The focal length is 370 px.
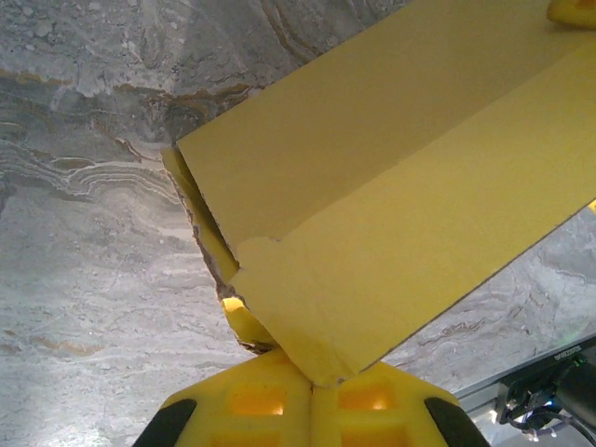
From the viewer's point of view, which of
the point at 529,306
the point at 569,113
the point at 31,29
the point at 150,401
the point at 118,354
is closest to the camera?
the point at 569,113

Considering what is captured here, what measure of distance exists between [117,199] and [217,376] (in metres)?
0.143

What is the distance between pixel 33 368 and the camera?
199 millimetres

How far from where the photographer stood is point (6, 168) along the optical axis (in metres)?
0.162

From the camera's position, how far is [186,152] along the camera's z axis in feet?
0.467

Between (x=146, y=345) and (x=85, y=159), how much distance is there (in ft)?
0.376

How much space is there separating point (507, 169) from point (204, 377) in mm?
228

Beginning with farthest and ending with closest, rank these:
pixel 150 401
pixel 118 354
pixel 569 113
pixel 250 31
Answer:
pixel 150 401, pixel 118 354, pixel 250 31, pixel 569 113

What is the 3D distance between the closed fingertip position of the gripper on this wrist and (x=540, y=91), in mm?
93

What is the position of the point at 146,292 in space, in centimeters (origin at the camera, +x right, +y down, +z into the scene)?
(-8.9, 3.9, 20.8)

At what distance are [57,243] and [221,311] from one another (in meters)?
0.099

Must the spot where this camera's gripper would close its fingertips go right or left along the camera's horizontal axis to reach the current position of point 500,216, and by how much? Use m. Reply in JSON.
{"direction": "right", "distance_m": 0.044}

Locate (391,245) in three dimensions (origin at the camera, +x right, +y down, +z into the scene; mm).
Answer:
(20, 5, 80)

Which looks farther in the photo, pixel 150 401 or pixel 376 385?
pixel 150 401

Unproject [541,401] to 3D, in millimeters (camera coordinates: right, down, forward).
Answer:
(290, 216, 438)

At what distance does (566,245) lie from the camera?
353 millimetres

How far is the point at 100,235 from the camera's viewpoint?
0.187 metres

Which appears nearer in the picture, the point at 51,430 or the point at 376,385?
the point at 376,385

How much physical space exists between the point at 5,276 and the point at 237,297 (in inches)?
6.40

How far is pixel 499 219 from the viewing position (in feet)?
0.271

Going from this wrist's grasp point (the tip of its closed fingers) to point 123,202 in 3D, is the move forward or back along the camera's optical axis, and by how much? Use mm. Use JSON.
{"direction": "forward", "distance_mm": 93}

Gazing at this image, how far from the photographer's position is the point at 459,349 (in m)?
0.348

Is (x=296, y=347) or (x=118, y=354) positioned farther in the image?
(x=118, y=354)

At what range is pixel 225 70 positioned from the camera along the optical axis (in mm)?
181

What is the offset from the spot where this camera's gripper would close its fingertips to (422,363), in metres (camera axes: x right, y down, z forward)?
(0.109, 0.093, 0.241)

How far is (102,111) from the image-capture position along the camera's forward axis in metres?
0.168

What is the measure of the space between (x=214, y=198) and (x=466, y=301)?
0.284 metres
